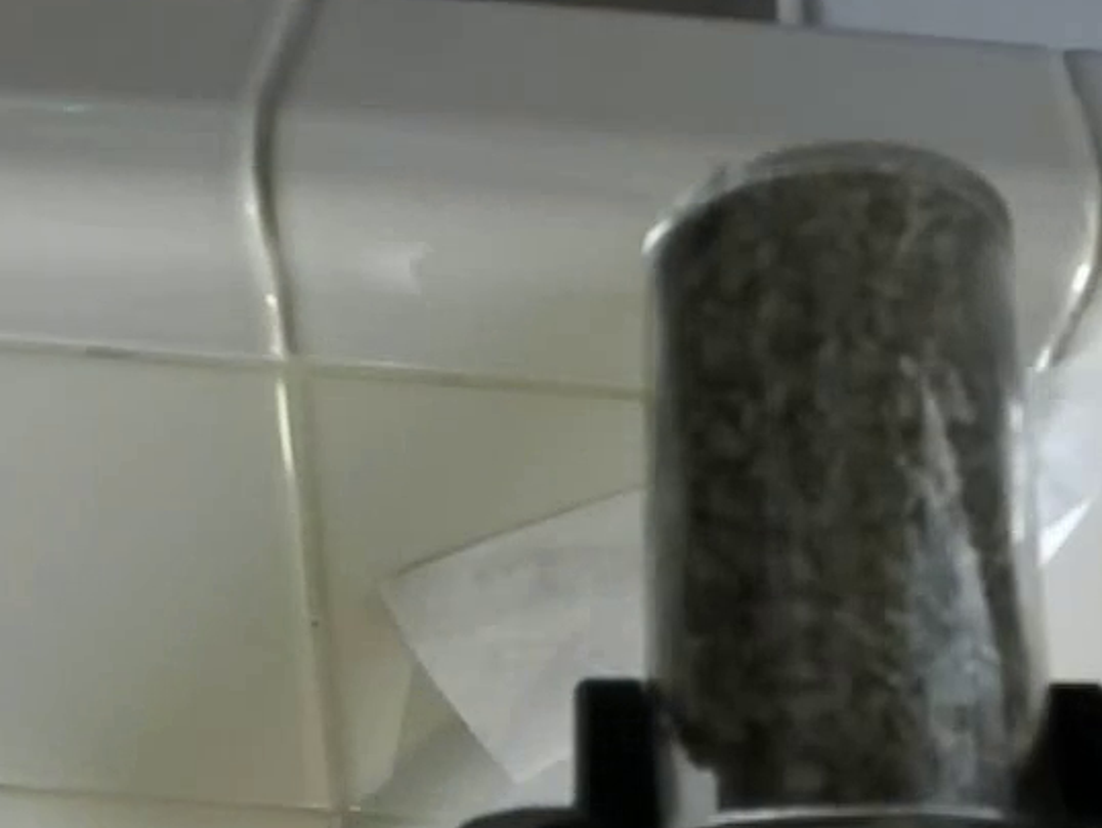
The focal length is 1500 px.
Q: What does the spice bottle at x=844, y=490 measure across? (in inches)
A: 1.5 inches
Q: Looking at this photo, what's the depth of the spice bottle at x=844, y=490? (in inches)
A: 5.5 inches
